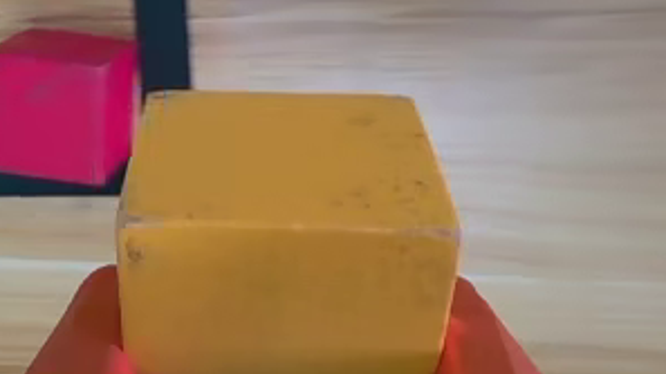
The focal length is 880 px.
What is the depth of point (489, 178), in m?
0.31
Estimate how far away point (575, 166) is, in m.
0.30
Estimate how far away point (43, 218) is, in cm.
34.6
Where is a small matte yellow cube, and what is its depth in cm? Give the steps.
Position in the image: (288, 227)
Edges: (119, 272), (453, 278)
Span in pixels = √((453 − 119)² + (278 − 272)²) = 334 px
True span ≈ 4.3 cm
Distance = focal length × true span ÷ span in pixels = 880 × 4.3 ÷ 334 = 11.3 cm
